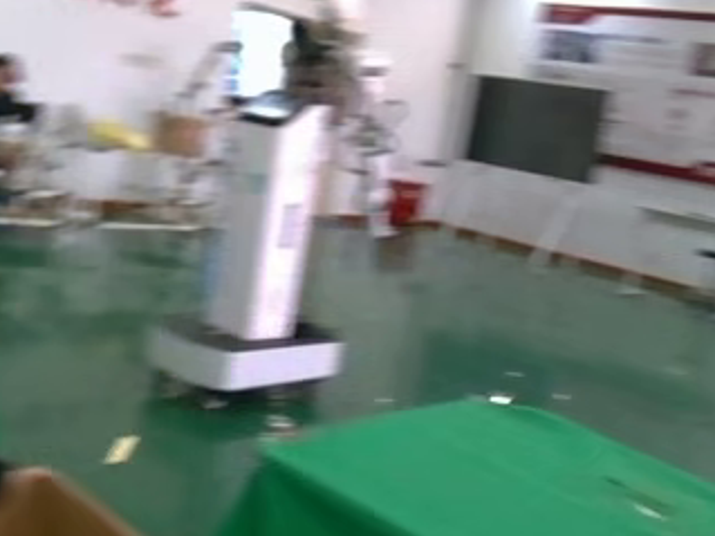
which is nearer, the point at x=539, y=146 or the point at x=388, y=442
the point at x=388, y=442
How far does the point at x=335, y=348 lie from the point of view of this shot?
3.57 m
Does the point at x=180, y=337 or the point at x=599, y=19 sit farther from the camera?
the point at x=599, y=19
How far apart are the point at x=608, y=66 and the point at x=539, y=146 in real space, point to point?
0.91 m
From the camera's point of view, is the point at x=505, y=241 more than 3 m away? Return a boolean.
true
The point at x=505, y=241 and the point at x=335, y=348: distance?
4.85 m
